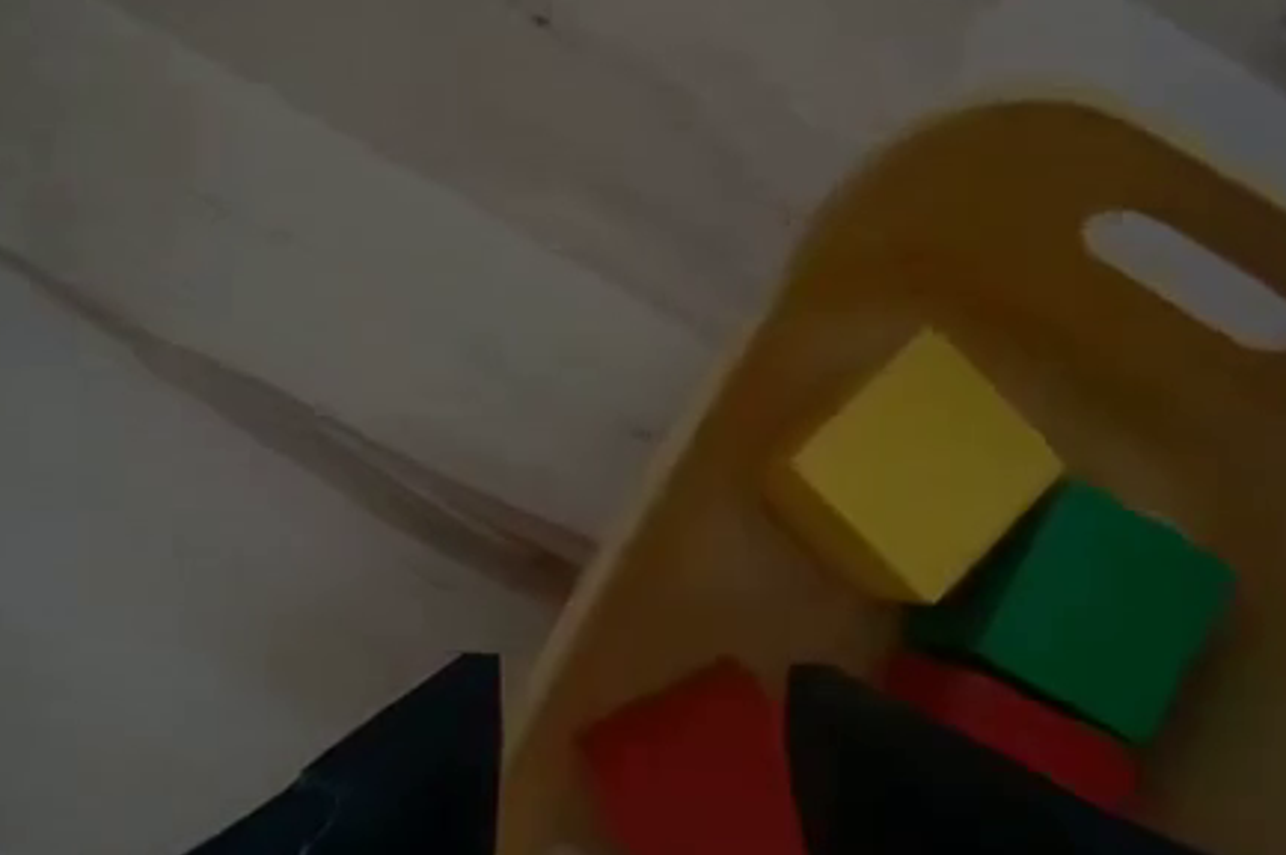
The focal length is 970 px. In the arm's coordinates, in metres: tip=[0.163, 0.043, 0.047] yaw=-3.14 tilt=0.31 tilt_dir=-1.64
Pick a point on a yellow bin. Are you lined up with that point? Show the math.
Yellow bin: pixel (999, 256)
Where the gripper would land: (621, 631)
Offset right in the image ≈ 0.054 m
Offset up in the image ≈ 0.057 m
Image right, in the arm's axes = (cos(yaw), sin(yaw)) = (cos(-3.14), sin(-3.14)) = (-1.000, -0.002)
Image up, in the arm's axes = (-sin(yaw), cos(yaw)) = (0.002, -1.000)
Move = offset right × image right + offset up × image up = 0.054 × (-1.000, -0.002) + 0.057 × (0.002, -1.000) = (-0.054, -0.057) m
Goal = tip + move = (0.163, 0.043) + (-0.054, -0.057) = (0.109, -0.014) m
Length of the move = √((-0.054)² + (-0.057)²) = 0.079 m
Lined up (within 0.02 m)? 0.079 ≥ 0.02, so no
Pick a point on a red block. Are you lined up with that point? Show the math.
Red block: pixel (687, 797)
Where the gripper would land: (621, 631)
Offset right in the image ≈ 0.010 m
Offset up in the image ≈ -0.023 m
Image right, in the arm's axes = (cos(yaw), sin(yaw)) = (cos(-3.14), sin(-3.14)) = (-1.000, -0.002)
Image up, in the arm's axes = (-sin(yaw), cos(yaw)) = (0.002, -1.000)
Move = offset right × image right + offset up × image up = 0.010 × (-1.000, -0.002) + (-0.023) × (0.002, -1.000) = (-0.010, 0.023) m
Goal = tip + move = (0.163, 0.043) + (-0.010, 0.023) = (0.153, 0.066) m
Length of the move = √((-0.010)² + 0.023²) = 0.025 m
Lined up (within 0.02 m)? 0.025 ≥ 0.02, so no
